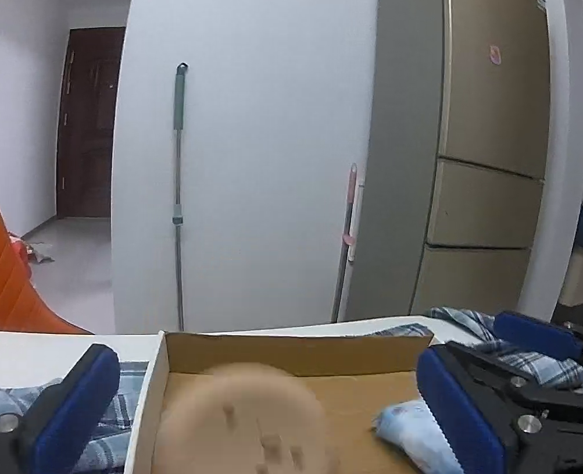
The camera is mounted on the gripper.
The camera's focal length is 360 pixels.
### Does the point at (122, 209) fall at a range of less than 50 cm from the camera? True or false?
False.

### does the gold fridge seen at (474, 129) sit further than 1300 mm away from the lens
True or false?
False.

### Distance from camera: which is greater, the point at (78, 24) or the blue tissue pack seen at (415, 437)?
The point at (78, 24).

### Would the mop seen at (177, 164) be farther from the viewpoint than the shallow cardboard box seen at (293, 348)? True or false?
True.

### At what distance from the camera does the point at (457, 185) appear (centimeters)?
94.5 cm.

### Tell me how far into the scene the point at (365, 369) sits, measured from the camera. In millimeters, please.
296 mm.

